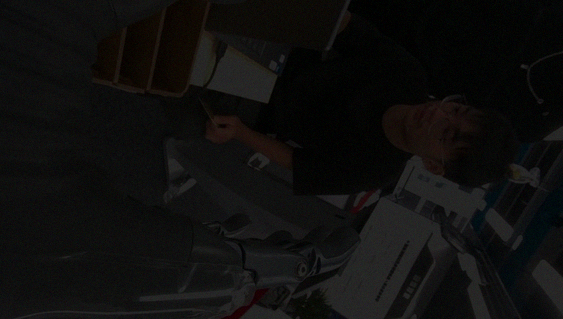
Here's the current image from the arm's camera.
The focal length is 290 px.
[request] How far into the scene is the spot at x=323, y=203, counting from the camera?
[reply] ~1.27m.
